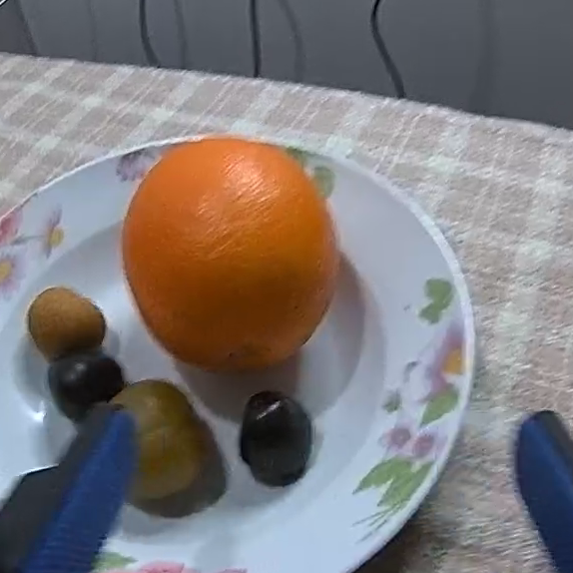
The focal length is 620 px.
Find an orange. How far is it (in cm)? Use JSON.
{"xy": [228, 241], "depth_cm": 15.4}
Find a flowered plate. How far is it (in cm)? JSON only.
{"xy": [383, 375], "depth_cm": 17.5}
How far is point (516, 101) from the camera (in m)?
0.467
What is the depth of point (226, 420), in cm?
18.4
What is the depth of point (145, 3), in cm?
53.2
